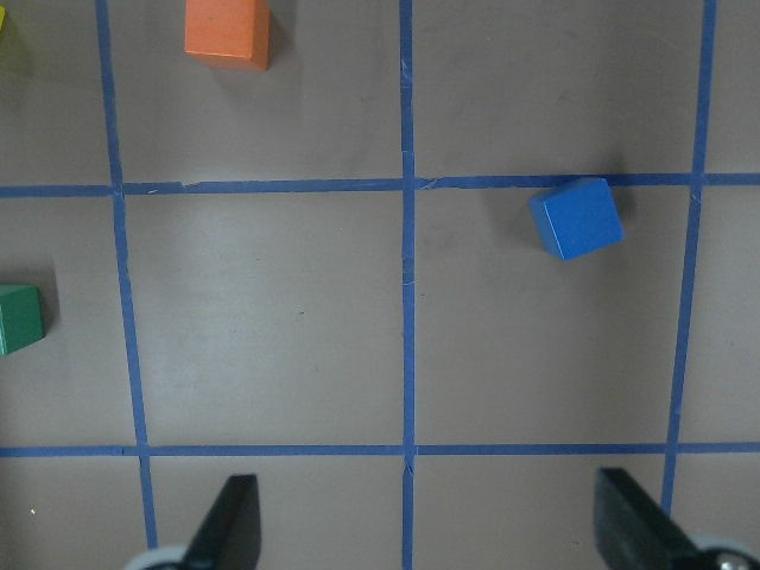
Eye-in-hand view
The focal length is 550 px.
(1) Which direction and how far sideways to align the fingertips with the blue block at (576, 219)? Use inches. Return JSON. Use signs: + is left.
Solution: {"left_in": -5.1}
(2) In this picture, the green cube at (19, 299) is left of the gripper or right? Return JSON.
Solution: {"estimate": "left"}
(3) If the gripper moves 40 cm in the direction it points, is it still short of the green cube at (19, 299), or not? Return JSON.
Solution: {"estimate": false}
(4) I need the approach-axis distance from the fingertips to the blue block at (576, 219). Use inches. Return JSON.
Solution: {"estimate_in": 10.1}
